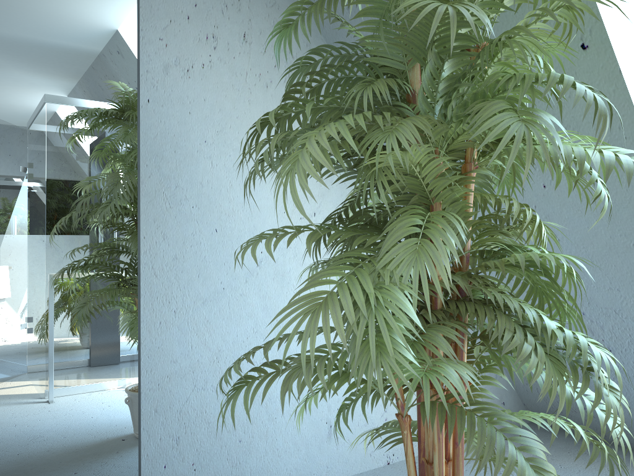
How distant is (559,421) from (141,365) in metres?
1.35

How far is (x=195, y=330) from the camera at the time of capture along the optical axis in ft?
6.72

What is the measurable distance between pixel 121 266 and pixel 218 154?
559 mm

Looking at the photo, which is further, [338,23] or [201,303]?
[338,23]

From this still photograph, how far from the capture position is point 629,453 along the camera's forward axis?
2.66 meters

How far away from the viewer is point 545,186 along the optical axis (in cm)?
209

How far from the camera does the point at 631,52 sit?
5.52 ft

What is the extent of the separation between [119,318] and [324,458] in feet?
3.52

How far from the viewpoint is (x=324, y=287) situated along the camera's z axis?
2.38m

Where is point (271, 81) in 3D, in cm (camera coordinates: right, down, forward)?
(-19, -64, 226)

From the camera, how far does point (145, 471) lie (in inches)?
76.0

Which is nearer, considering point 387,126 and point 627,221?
point 387,126

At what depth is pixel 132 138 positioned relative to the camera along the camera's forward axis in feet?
6.41

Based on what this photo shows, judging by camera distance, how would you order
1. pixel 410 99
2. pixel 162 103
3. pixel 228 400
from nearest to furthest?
pixel 228 400, pixel 410 99, pixel 162 103

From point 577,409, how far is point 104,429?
2273 millimetres

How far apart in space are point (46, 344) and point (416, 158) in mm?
1387

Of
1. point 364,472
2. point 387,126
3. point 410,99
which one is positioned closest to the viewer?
point 387,126

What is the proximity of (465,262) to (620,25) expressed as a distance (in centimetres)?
98

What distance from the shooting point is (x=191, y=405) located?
79.9 inches

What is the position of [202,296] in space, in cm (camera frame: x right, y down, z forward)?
(-43, 22, 207)

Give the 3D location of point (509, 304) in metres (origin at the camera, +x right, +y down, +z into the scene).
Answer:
(0.39, 0.13, 1.10)

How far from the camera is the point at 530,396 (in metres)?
3.02

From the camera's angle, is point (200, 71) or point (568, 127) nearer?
point (568, 127)
